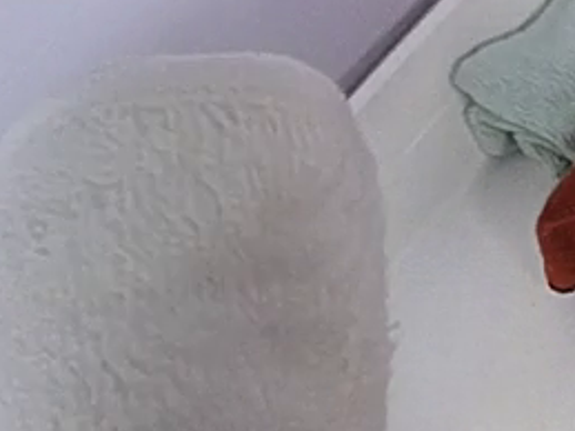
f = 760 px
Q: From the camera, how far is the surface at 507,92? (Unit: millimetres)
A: 308 mm
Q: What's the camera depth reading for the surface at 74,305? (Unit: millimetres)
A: 72 mm
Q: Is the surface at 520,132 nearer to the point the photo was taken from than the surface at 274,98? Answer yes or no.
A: no
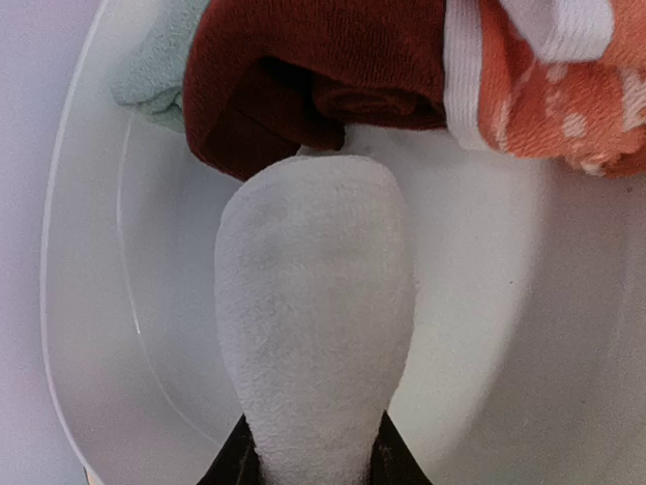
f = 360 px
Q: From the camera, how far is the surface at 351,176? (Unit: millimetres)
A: 77 mm
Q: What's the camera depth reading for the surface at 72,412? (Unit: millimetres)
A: 140 mm
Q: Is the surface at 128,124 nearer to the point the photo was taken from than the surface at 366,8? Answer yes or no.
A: no
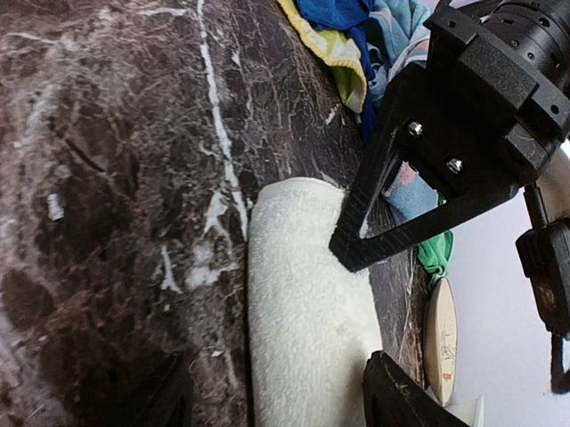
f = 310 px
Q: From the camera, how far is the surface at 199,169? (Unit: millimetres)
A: 125 mm
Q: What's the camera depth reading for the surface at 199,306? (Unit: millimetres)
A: 109 mm
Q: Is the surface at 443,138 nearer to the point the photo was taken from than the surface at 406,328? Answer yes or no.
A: yes
